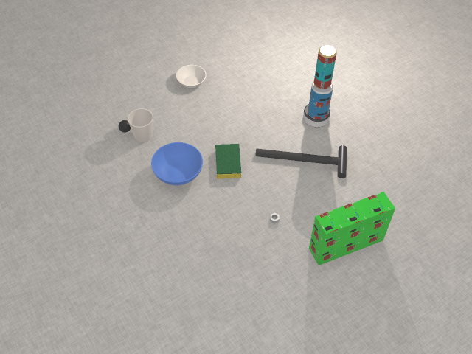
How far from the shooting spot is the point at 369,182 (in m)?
1.89

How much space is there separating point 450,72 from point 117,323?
140.9cm

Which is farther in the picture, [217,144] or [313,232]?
[217,144]

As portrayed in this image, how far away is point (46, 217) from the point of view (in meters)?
1.80

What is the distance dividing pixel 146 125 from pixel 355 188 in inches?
26.07

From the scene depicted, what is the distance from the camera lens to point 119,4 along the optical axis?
94.03 inches

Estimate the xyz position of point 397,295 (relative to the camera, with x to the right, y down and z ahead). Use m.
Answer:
(0.432, 0.316, 1.663)

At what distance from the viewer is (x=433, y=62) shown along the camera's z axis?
2.21m

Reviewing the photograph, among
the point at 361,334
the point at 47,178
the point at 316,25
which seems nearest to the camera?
the point at 361,334

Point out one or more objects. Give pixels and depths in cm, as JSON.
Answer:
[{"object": "box", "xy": [350, 228], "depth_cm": 161.5}, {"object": "bowl", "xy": [191, 75], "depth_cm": 215.1}]

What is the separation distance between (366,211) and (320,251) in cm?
16.3

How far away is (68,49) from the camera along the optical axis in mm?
2231

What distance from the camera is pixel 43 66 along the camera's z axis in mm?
2179

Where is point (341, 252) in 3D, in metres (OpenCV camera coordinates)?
(0.290, 0.207, 1.710)

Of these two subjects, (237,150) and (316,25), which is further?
(316,25)

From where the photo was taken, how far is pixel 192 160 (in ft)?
6.27

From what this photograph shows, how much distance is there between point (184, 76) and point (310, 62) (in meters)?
0.45

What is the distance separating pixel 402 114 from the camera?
2056 mm
